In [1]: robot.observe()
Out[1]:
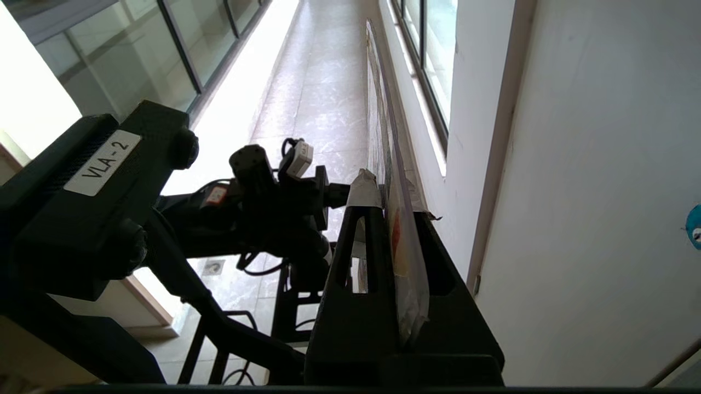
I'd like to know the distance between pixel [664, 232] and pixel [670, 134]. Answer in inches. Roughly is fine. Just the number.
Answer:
4
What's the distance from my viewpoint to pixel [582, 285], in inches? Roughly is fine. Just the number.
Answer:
21
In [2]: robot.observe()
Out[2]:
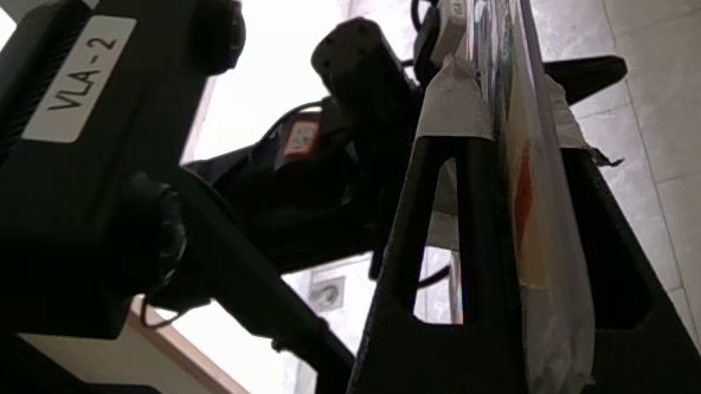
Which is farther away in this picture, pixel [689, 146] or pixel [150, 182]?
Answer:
pixel [689, 146]
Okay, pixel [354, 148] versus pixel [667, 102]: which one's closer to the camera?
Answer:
pixel [354, 148]
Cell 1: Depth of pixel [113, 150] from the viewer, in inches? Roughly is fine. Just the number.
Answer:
5
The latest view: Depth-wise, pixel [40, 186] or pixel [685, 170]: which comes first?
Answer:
pixel [40, 186]
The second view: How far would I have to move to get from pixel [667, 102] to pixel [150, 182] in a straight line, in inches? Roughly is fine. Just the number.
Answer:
82
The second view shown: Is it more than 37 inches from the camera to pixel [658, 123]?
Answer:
Yes.
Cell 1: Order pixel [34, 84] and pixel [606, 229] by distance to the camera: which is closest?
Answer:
pixel [606, 229]
